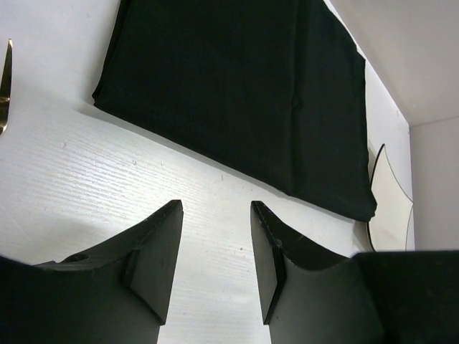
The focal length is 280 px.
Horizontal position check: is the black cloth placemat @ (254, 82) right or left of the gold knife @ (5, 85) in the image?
Right.
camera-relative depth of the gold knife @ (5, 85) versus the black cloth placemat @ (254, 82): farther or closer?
Closer.
